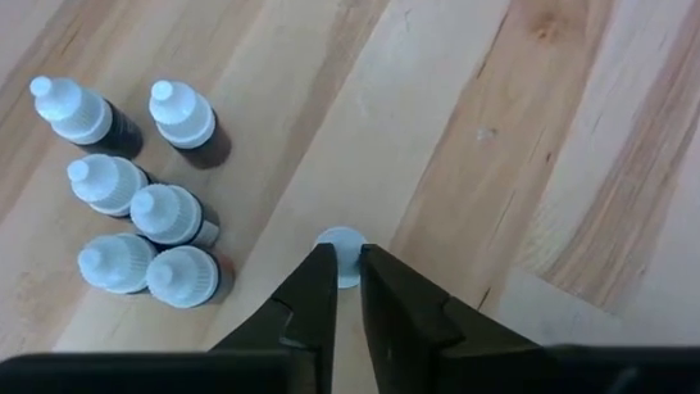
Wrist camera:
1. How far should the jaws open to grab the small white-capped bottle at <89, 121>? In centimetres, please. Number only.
1.8
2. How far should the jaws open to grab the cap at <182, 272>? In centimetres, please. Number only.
2.0
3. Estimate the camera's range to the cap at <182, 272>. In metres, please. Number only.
0.114
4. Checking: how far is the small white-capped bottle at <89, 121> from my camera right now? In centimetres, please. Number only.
13.1
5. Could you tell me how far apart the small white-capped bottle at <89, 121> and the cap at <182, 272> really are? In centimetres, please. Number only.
5.9
